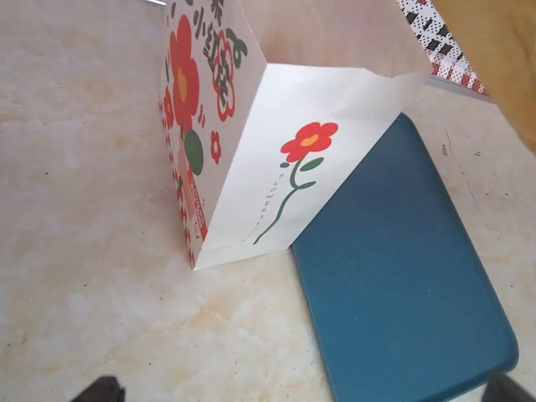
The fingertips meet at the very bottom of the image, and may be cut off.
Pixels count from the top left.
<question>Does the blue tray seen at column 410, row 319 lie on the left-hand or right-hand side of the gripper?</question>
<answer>right</answer>
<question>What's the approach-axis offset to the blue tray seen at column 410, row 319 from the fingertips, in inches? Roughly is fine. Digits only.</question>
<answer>10</answer>
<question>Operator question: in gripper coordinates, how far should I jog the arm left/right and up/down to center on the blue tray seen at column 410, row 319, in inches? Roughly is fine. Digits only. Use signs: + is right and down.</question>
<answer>(5, 10)</answer>
